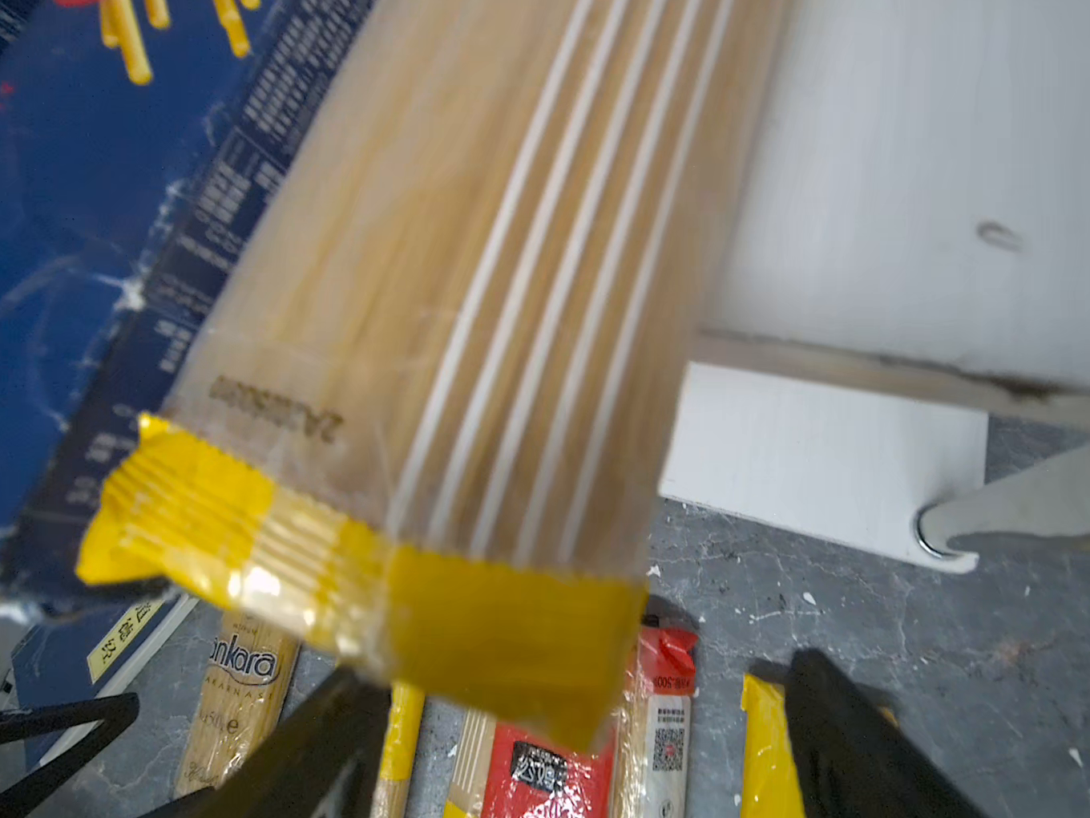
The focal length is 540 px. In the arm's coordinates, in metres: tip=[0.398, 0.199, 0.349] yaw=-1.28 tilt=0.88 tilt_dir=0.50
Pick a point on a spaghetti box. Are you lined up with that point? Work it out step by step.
Spaghetti box: at (54, 253)
Spot straight below the gripper: (585, 670)
Offset right in the picture ≈ -0.074 m
Offset up in the picture ≈ 0.060 m
Picture right, in the arm's axes = (cos(yaw), sin(yaw)) = (cos(-1.28), sin(-1.28)) = (0.287, -0.958)
Picture up, in the arm's axes = (-sin(yaw), cos(yaw)) = (0.958, 0.287)
Move = offset right · picture right + offset up · picture up = -0.074 · (0.287, -0.958) + 0.060 · (0.958, 0.287) = (0.036, 0.088) m
Goal = tip + move = (0.398, 0.199) + (0.036, 0.088) = (0.434, 0.287) m
Length of the move = √(0.036² + 0.088²) = 0.095 m
Lined up (within 0.02 m)? 0.095 ≥ 0.02, so no
